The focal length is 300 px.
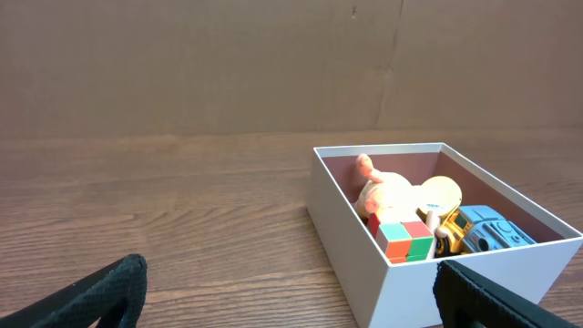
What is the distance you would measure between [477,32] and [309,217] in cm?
56.0

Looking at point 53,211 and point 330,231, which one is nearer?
point 330,231

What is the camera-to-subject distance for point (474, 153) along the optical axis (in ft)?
1.990

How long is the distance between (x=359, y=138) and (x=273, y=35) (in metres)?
0.268

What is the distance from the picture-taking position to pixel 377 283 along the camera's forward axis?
0.223m

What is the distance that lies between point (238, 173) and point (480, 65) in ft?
1.953

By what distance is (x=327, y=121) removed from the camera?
64.3 centimetres

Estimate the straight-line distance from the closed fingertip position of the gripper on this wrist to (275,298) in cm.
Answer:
20.8

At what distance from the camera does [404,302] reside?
23.4cm

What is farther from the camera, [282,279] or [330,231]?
[330,231]

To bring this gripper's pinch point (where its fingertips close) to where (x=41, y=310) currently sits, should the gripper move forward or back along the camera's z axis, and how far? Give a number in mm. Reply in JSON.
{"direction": "back", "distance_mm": 35}

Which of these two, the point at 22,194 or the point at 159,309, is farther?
the point at 22,194

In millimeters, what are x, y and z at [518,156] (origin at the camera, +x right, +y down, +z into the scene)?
(470, -19, 608)

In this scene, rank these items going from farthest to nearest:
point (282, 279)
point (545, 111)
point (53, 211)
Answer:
point (545, 111) > point (53, 211) > point (282, 279)

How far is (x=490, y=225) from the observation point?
0.290m

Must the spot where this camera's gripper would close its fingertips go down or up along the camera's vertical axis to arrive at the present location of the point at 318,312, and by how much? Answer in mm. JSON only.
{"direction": "down", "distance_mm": 102}

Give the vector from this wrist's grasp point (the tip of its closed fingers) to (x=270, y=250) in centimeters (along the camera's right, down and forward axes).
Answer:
(-2.4, 6.2, 23.9)

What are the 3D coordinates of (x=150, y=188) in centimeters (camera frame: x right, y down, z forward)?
(-20.2, 3.3, 42.1)

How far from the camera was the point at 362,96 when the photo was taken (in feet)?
2.076

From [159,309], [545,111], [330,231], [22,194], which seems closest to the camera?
[159,309]

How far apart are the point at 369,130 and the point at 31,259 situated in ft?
1.978

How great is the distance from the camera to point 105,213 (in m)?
0.366

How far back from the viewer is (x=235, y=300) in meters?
0.276

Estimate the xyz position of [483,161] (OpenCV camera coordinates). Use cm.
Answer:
(37.4, -0.7, 57.5)

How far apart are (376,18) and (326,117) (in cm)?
21.1

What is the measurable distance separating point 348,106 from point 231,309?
484 millimetres

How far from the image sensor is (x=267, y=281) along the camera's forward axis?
0.298 meters
